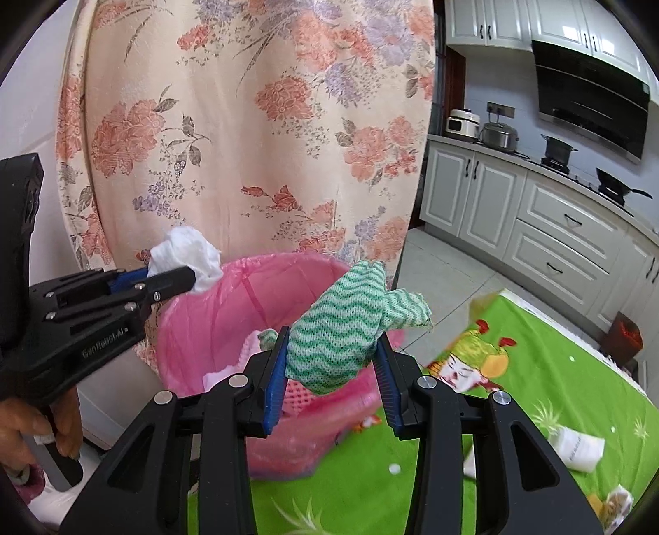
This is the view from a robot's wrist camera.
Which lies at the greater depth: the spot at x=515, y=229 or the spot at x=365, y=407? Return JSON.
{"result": "spot at x=515, y=229"}
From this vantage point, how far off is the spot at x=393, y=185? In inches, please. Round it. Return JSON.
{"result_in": 20}
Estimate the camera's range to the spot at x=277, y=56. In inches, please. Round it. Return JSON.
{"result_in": 10}
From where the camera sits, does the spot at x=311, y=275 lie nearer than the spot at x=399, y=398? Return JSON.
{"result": false}
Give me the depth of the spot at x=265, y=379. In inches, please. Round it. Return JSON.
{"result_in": 3}
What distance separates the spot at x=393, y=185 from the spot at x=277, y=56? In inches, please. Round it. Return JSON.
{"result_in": 14}
